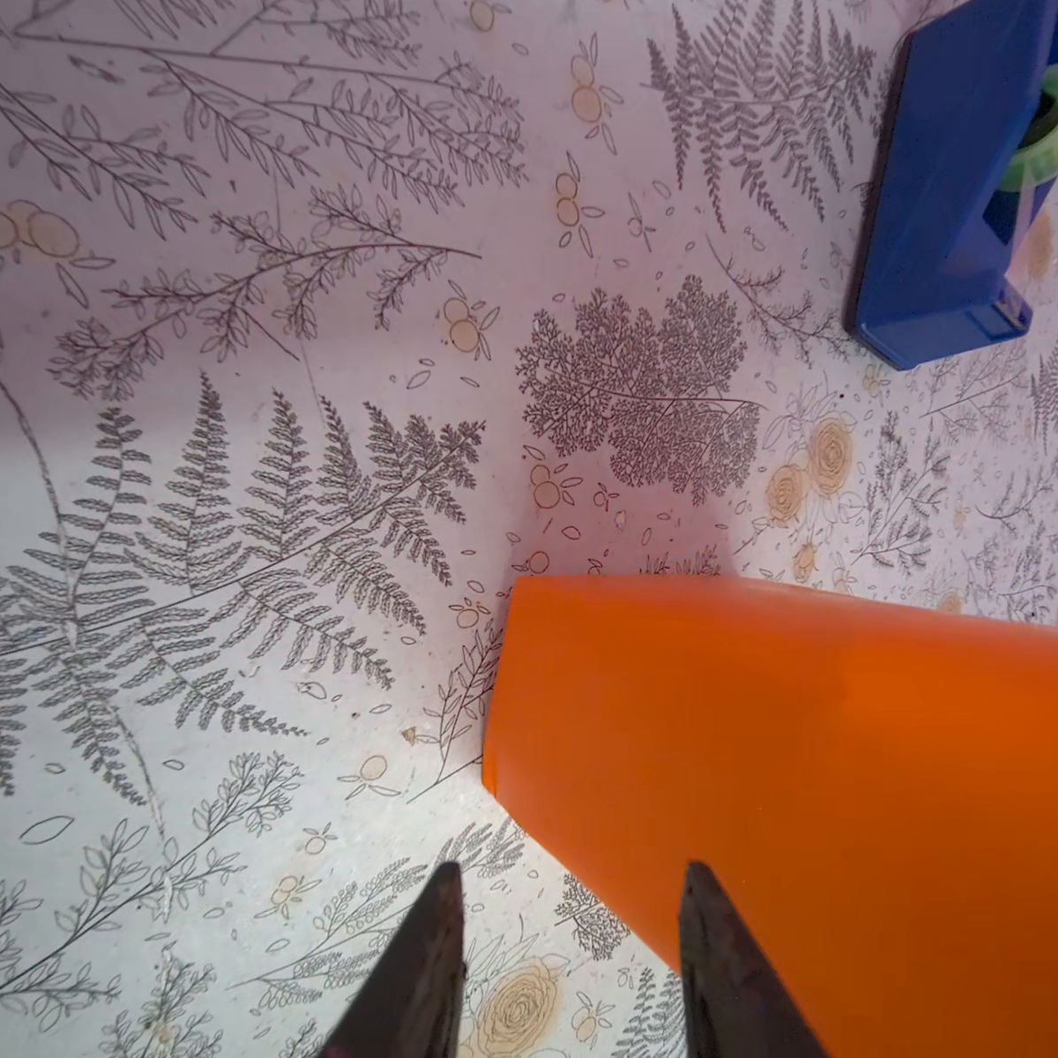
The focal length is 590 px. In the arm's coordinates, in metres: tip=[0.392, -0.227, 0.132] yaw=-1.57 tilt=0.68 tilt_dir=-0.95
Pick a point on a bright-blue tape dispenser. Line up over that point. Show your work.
Bright-blue tape dispenser: at (945, 183)
Going straight down, the gripper lands at: (364, 690)
Offset right in the picture ≈ 0.264 m
Offset up in the picture ≈ 0.199 m
Picture right, in the arm's axes = (cos(yaw), sin(yaw)) = (cos(-1.57), sin(-1.57)) = (0.001, -1.000)
Picture up, in the arm's axes = (-sin(yaw), cos(yaw)) = (1.000, 0.001)
Move = offset right · picture right + offset up · picture up = 0.264 · (0.001, -1.000) + 0.199 · (1.000, 0.001) = (0.199, -0.264) m
New position = tip + move = (0.392, -0.227) + (0.199, -0.264) = (0.591, -0.491) m
Distance to move = √(0.199² + (-0.264)²) = 0.331 m
Already lined up (within 0.02 m)? 0.331 ≥ 0.02, so no
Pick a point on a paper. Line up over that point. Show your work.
Paper: at (945, 778)
Going straight down, the gripper lands at: (364, 690)
Offset right in the picture ≈ 0.055 m
Offset up in the picture ≈ 0.016 m (measured parallel to the ground, though from here the point appears below the landing spot)
Picture right, in the arm's axes = (cos(yaw), sin(yaw)) = (cos(-1.57), sin(-1.57)) = (0.001, -1.000)
Picture up, in the arm's axes = (-sin(yaw), cos(yaw)) = (1.000, 0.001)
Move = offset right · picture right + offset up · picture up = 0.055 · (0.001, -1.000) + 0.016 · (1.000, 0.001) = (0.016, -0.055) m
New position = tip + move = (0.392, -0.227) + (0.016, -0.055) = (0.408, -0.282) m
Distance to move = √(0.016² + (-0.055)²) = 0.057 m
Already lined up (within 0.02 m)? 0.057 ≥ 0.02, so no
